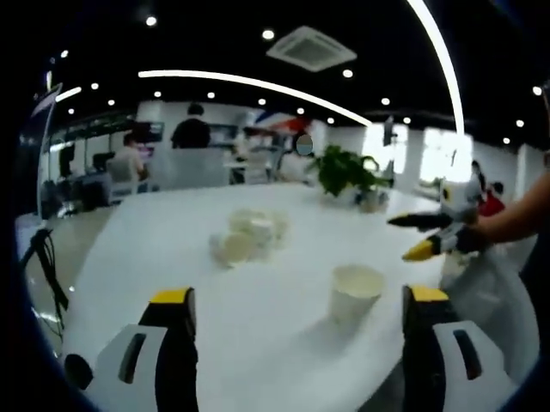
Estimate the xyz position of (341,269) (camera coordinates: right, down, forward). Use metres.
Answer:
(0.066, 0.081, 0.239)

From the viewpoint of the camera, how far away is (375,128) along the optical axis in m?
5.287

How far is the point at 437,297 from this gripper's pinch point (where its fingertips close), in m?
0.099

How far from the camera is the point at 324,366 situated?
16.2 cm

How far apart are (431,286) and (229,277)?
1.460ft

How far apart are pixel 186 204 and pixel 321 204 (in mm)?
659

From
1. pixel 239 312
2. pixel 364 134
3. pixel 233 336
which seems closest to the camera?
pixel 233 336

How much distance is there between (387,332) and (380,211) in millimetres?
758

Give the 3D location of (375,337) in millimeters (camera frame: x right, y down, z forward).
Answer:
(121, 188, 203)

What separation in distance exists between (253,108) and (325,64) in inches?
136.93

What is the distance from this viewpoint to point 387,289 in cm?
31.3

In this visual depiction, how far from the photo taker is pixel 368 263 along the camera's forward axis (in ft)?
1.354

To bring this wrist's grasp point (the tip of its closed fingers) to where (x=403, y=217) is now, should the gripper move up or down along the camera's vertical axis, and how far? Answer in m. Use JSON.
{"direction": "up", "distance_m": 0.036}

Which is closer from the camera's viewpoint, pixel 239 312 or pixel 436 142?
pixel 239 312

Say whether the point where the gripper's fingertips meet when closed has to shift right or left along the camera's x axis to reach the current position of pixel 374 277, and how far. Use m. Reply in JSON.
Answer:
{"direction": "right", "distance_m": 0.112}

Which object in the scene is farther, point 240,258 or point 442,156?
point 442,156

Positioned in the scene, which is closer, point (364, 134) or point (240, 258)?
point (240, 258)

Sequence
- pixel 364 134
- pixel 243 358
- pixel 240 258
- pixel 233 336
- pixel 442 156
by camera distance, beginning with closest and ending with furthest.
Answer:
pixel 243 358 < pixel 233 336 < pixel 240 258 < pixel 442 156 < pixel 364 134

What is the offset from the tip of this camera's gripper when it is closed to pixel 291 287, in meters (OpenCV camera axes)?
(-0.001, 0.091, 0.191)

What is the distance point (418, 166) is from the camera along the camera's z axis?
451.7 cm

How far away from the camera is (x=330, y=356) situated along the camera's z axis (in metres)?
0.178

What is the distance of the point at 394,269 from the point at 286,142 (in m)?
5.545

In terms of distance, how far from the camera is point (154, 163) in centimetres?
83.9

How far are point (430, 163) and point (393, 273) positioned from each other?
18.521ft

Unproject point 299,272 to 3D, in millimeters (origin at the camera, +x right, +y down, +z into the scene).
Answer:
(12, 128, 364)

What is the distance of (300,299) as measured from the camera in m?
0.288

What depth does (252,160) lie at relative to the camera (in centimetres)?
295.6
